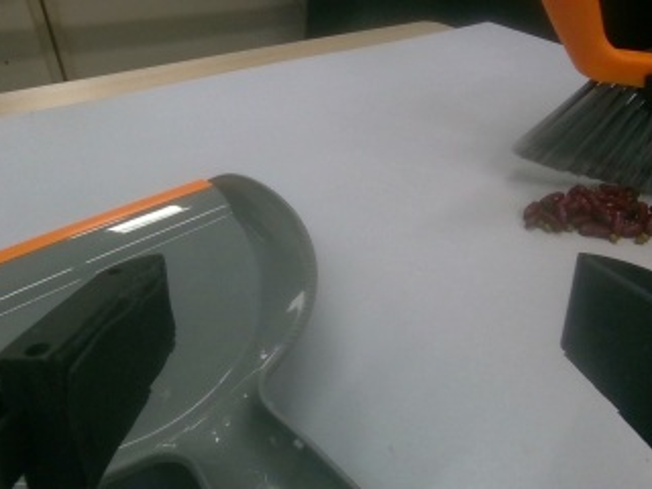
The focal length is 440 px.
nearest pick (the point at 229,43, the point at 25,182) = point at 25,182
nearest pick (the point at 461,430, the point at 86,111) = point at 461,430
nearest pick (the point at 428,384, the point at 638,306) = point at 638,306
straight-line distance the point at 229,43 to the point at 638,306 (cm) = 165.3
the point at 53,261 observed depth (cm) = 20.1
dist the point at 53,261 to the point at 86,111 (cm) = 16.9
